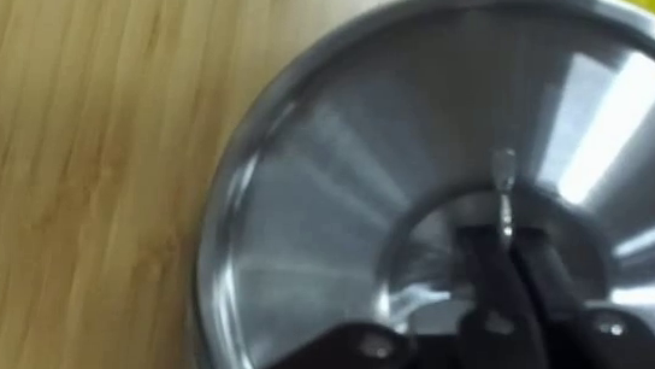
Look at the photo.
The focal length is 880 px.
In this image, the depth of the silvery lid located at (352, 188) is roughly 0.173 m.
The distance from the camera to the spot at pixel (189, 62) is 0.255 m.
Measured from the camera, the spot at pixel (550, 216) is 0.169 m away.
Looking at the spot at pixel (596, 364) and the spot at pixel (223, 303), the camera sits closer to the spot at pixel (596, 364).
Measured from the camera, the spot at pixel (340, 315) is 0.171 m away.
